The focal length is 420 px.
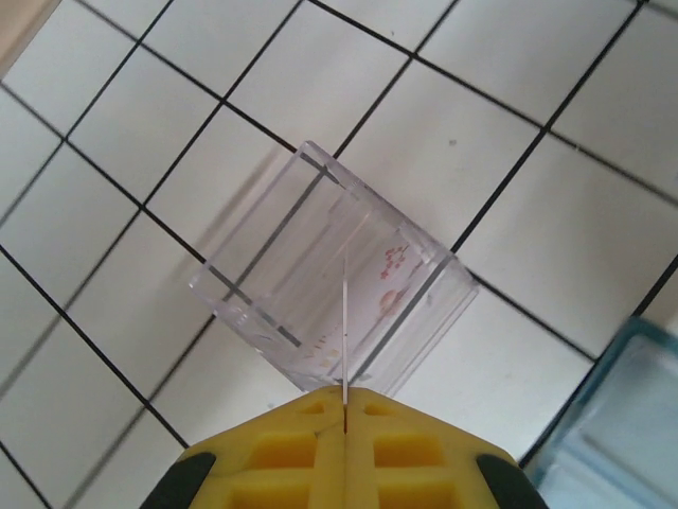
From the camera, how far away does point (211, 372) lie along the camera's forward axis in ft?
0.911

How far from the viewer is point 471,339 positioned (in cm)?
24.5

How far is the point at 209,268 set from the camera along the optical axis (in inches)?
11.44

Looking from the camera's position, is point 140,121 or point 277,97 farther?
point 140,121

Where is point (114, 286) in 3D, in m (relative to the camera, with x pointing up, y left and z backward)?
(-0.022, 0.163, -0.305)

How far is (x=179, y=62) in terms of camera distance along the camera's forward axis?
12.86 inches

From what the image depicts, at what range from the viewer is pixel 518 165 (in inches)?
10.10

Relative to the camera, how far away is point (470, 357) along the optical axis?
0.800ft

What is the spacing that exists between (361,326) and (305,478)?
201 millimetres

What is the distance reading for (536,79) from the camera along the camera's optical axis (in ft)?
0.863

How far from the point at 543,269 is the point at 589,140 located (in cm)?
8.4

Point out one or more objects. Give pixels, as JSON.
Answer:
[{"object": "see-through plastic box", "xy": [286, 255]}, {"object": "thin credit card", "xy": [345, 318]}]

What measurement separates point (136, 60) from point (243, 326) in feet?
0.772

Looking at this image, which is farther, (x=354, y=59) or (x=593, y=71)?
(x=354, y=59)

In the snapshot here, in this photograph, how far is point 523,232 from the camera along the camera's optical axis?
24.9 cm

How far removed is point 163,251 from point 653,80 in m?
0.334

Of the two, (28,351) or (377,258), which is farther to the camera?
(28,351)

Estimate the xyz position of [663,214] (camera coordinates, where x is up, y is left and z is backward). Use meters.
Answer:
(0.024, -0.184, -0.234)
